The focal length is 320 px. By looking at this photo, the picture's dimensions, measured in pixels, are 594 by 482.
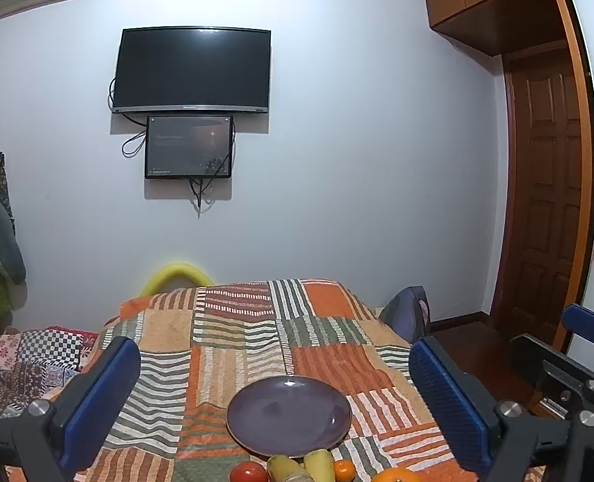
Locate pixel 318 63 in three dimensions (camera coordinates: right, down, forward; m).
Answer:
(0.124, -0.909, 1.482)

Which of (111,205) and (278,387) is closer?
(278,387)

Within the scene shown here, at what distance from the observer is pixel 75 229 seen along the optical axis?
128.3 centimetres

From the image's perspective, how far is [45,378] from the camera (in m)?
0.647

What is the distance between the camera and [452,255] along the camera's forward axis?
1961 mm

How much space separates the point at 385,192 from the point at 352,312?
1.034 meters

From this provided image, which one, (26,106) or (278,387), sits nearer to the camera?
(278,387)

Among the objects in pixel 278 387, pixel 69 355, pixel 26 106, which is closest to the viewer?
pixel 278 387

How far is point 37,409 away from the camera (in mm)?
55

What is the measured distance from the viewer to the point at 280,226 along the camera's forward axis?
1.581 metres

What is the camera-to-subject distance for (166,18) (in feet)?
3.990

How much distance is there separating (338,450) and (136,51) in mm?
1594

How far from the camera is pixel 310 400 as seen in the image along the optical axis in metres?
0.492

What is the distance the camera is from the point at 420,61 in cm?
164.8

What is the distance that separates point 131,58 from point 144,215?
0.748 meters

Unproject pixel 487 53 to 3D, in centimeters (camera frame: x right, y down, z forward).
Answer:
(142.6, -137.3, 177.9)

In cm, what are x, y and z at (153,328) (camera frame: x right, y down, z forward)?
(-31.9, 19.7, 65.5)

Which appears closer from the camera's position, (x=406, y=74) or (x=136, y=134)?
(x=136, y=134)

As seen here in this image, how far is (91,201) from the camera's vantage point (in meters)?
1.288

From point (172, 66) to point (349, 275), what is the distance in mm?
1387

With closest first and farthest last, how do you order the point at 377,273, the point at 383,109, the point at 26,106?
the point at 26,106
the point at 383,109
the point at 377,273

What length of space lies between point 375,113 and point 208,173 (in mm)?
936

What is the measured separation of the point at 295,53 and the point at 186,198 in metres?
0.908
